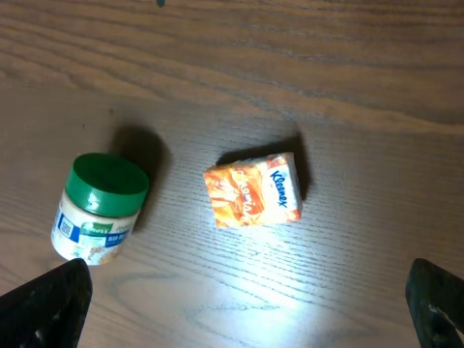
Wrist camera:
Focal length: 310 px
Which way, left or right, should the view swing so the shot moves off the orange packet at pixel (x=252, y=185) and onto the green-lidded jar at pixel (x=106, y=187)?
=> Left
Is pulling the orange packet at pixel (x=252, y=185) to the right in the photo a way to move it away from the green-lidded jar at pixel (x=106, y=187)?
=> Yes
